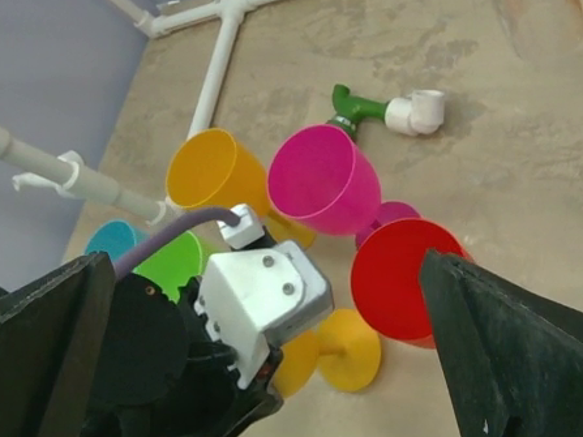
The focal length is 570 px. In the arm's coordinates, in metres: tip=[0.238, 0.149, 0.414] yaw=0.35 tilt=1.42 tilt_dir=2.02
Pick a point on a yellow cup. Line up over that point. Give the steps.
Yellow cup: at (205, 165)
Spot straight below the gripper: (568, 422)
Error right in the picture ≈ -0.257 m
Error up in the picture ≈ 0.245 m
Picture right, in the arm's axes = (cos(yaw), sin(yaw)) = (cos(0.35), sin(0.35)) = (0.939, 0.343)
Picture up, in the arm's axes = (-sin(yaw), cos(yaw)) = (-0.343, 0.939)
Move = error right · picture right + error up · picture up = -0.257 · (0.939, 0.343) + 0.245 · (-0.343, 0.939) = (-0.325, 0.142) m
Goal = tip + move = (0.238, 0.149) + (-0.325, 0.142) = (-0.087, 0.291) m
Length of the move = √((-0.325)² + 0.142²) = 0.355 m
Lined up before moving (within 0.02 m)? 0.355 ≥ 0.02, so no
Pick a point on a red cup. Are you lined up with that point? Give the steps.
Red cup: at (385, 286)
Spot straight below the gripper: (568, 422)
Error right in the picture ≈ -0.076 m
Error up in the picture ≈ 0.081 m
Picture right, in the arm's axes = (cos(yaw), sin(yaw)) = (cos(0.35), sin(0.35)) = (0.939, 0.343)
Picture up, in the arm's axes = (-sin(yaw), cos(yaw)) = (-0.343, 0.939)
Move = error right · picture right + error up · picture up = -0.076 · (0.939, 0.343) + 0.081 · (-0.343, 0.939) = (-0.099, 0.050) m
Goal = tip + move = (0.238, 0.149) + (-0.099, 0.050) = (0.139, 0.199) m
Length of the move = √((-0.099)² + 0.050²) = 0.111 m
Lined up (within 0.02 m)? 0.111 ≥ 0.02, so no
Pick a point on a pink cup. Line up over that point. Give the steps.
Pink cup: at (324, 181)
Spot straight below the gripper: (568, 422)
Error right in the picture ≈ -0.138 m
Error up in the picture ≈ 0.200 m
Picture right, in the arm's axes = (cos(yaw), sin(yaw)) = (cos(0.35), sin(0.35)) = (0.939, 0.343)
Picture up, in the arm's axes = (-sin(yaw), cos(yaw)) = (-0.343, 0.939)
Move = error right · picture right + error up · picture up = -0.138 · (0.939, 0.343) + 0.200 · (-0.343, 0.939) = (-0.198, 0.140) m
Goal = tip + move = (0.238, 0.149) + (-0.198, 0.140) = (0.040, 0.289) m
Length of the move = √((-0.198)² + 0.140²) = 0.242 m
Lined up before moving (within 0.02 m)? 0.242 ≥ 0.02, so no
